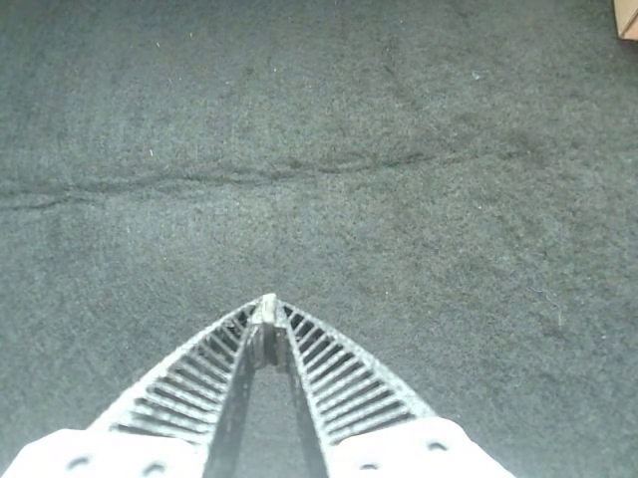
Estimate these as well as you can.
Camera-to-fuzzy black felt cloth near (298, 149) range? Roughly is fine. The picture puts the fuzzy black felt cloth near (298, 149) at a depth of 8 inches.
Camera-to-point (382, 236) range? Roughly is fine. The picture puts point (382, 236) at a depth of 7 inches.
Camera-to-point (318, 419) range? Roughly is fine. The picture puts point (318, 419) at a depth of 3 inches.
Camera-to-point (537, 407) range? Roughly is fine. The picture puts point (537, 407) at a depth of 6 inches.
